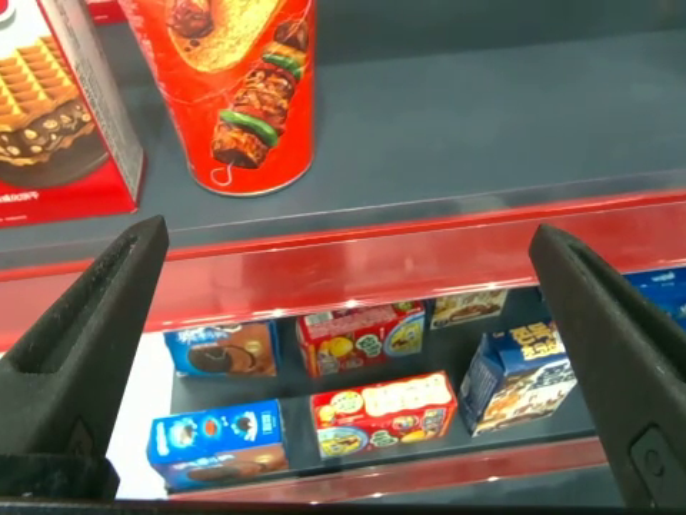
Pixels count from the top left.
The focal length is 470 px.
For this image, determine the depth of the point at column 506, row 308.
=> 627 millimetres
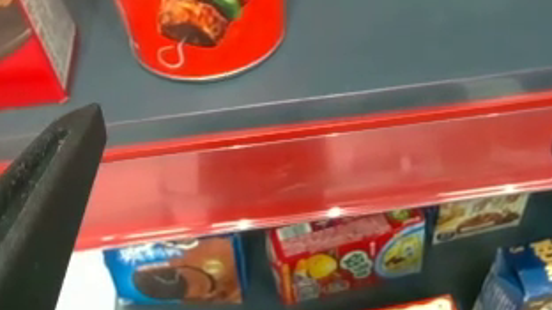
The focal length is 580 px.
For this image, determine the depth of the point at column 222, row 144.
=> 206 millimetres
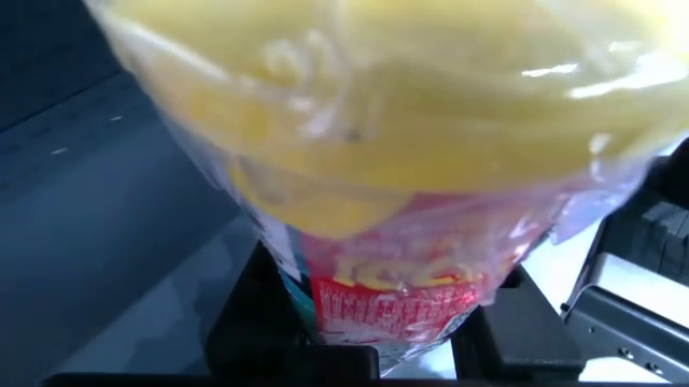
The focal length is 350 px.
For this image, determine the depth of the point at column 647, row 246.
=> 325 millimetres
